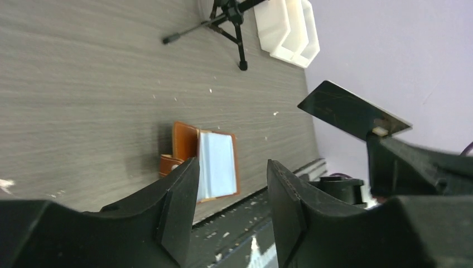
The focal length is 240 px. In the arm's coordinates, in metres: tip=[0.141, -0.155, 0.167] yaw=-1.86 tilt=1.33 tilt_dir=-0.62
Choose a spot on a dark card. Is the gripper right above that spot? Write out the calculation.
Dark card: at (331, 103)
Spot straight below the gripper: (104, 180)
Error right in the image ~ 0.091 m
Error up in the image ~ 0.063 m
Image right, in the arm's axes = (cos(yaw), sin(yaw)) = (cos(-1.86), sin(-1.86)) = (-0.285, -0.958)
Image up, in the arm's axes = (-sin(yaw), cos(yaw)) = (0.958, -0.285)
Move = error right * image right + error up * image up = 0.091 * (-0.285, -0.958) + 0.063 * (0.958, -0.285) = (0.034, -0.105) m
Goal = tip + move = (0.141, -0.155) + (0.034, -0.105) = (0.175, -0.260) m
Length of the move = sqrt(0.034**2 + (-0.105)**2) = 0.110 m
Lined up (within 0.02 m)? 0.110 >= 0.02, so no
